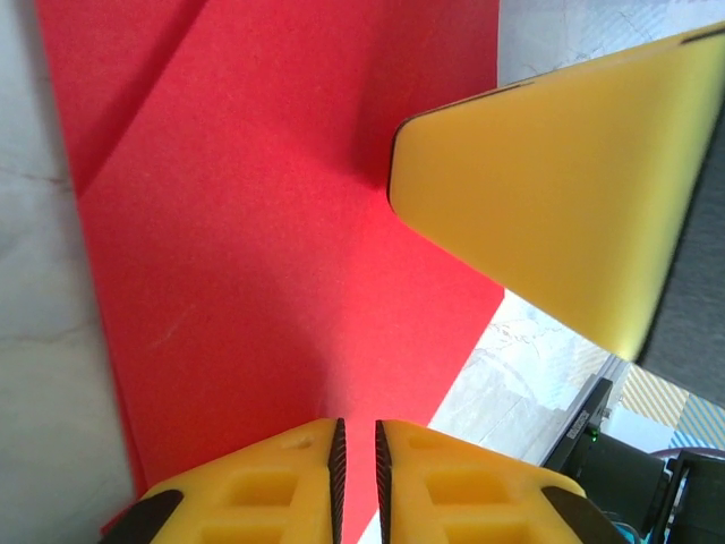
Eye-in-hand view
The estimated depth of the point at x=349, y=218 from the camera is 8.0 cm.
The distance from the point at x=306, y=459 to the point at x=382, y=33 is 7.0 cm.
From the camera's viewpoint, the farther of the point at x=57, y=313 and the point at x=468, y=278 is the point at x=468, y=278.
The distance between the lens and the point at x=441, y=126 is 6.1 cm.
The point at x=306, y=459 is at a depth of 7.1 cm.
